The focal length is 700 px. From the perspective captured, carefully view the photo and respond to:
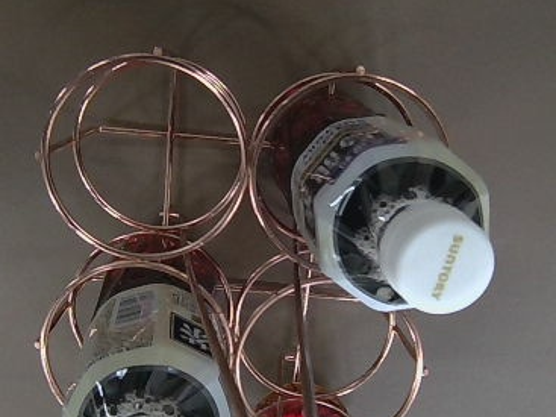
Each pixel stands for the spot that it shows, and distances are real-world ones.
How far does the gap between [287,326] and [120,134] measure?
0.15 m

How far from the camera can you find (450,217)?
222 millimetres

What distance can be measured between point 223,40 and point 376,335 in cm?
19.9

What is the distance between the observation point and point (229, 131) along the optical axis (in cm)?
40.9

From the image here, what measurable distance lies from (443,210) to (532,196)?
0.702 ft

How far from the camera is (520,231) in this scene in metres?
0.42

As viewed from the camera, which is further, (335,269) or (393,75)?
(393,75)

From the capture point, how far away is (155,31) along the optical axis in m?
0.40

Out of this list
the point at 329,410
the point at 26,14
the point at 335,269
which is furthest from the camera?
the point at 329,410

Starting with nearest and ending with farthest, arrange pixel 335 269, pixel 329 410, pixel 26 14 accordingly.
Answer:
pixel 335 269 → pixel 26 14 → pixel 329 410

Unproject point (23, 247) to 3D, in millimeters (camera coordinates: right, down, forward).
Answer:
(-155, 24, 424)

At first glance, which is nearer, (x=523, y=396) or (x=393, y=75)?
(x=393, y=75)

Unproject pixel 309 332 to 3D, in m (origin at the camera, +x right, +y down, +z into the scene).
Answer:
(0.020, 0.078, 0.437)

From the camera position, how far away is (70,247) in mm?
424

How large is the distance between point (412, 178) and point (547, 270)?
0.713 ft

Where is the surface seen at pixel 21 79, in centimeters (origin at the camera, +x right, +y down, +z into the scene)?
(-14.5, -7.3, 40.3)

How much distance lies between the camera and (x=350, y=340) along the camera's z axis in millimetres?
438

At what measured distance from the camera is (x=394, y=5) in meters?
0.40

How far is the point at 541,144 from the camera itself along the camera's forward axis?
0.41 metres

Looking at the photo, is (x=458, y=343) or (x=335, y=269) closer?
(x=335, y=269)

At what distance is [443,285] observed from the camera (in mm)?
225

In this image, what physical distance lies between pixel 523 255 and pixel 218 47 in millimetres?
216

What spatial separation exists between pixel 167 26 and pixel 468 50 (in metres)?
0.17
